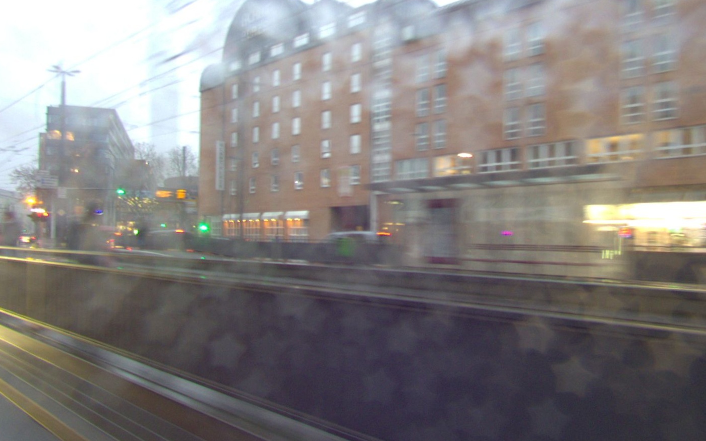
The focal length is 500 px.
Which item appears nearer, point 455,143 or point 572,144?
point 572,144

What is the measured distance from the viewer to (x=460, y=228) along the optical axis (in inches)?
623

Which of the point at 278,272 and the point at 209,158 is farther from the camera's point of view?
the point at 209,158

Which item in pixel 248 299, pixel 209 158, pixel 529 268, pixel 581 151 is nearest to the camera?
pixel 248 299

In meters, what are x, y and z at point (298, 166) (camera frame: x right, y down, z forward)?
(-5.53, -5.37, 51.24)

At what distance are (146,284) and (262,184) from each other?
132 feet

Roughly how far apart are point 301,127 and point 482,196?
3769 cm

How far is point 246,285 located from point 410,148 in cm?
2848

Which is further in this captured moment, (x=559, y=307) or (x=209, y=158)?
(x=209, y=158)

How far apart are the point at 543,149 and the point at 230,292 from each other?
27511 mm

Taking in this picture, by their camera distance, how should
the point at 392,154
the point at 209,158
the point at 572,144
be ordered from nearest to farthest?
the point at 572,144
the point at 392,154
the point at 209,158

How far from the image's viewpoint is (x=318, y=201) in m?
48.9

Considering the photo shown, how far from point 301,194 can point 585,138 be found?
27402mm

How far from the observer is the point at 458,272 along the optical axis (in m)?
15.8

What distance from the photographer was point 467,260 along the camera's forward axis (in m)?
15.7

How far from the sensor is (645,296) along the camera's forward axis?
31.4 ft

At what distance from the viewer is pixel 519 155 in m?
39.7

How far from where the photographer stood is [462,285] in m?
12.1

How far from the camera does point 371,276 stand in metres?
14.1

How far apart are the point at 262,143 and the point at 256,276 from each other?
39.4 metres

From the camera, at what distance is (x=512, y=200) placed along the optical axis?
1469 cm

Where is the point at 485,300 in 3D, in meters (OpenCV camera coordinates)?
(3.07, 1.79, 11.62)

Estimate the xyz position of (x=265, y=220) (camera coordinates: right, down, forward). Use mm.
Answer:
(-9363, 8, 53914)
